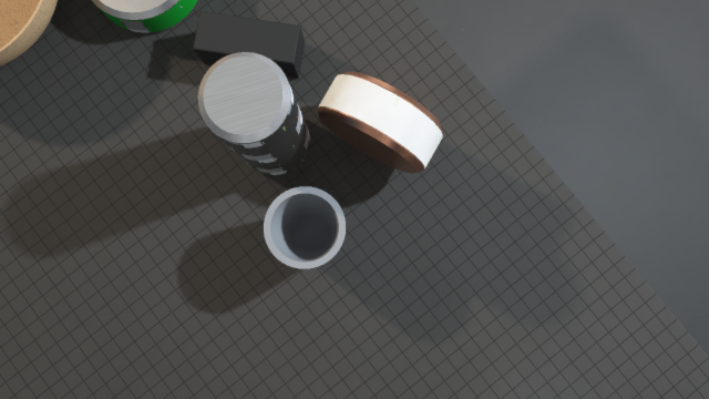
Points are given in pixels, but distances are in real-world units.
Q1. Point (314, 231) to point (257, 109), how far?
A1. 14.4 cm

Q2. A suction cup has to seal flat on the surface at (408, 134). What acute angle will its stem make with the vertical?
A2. 33 degrees

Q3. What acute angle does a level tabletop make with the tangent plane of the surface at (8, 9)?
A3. 0 degrees

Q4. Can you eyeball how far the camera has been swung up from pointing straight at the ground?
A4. 6 degrees

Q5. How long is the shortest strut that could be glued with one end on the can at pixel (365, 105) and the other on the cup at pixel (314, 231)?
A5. 4.4 cm

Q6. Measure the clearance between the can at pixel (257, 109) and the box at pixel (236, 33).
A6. 2.5 cm

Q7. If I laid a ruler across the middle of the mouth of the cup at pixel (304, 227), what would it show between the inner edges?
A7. 4.5 cm

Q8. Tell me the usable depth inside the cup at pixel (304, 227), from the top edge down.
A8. 5.6 cm

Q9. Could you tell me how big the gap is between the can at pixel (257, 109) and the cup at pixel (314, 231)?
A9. 2.1 cm

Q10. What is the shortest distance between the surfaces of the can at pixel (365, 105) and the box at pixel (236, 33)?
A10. 3.3 cm

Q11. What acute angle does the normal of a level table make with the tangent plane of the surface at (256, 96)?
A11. 90 degrees

